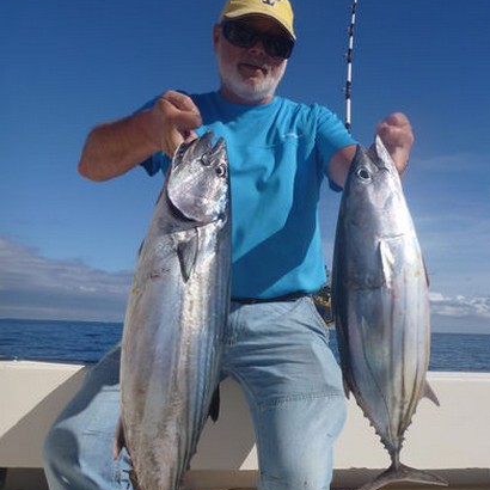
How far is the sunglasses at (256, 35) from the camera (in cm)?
136.0
